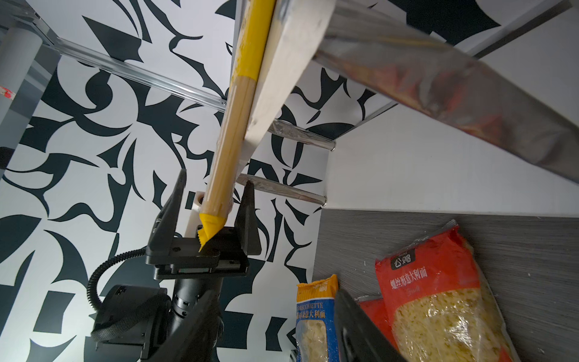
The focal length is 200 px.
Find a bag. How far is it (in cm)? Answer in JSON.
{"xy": [445, 317], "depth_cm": 26.4}
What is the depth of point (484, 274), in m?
0.273
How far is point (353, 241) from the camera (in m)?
0.537
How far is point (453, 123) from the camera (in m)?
0.129
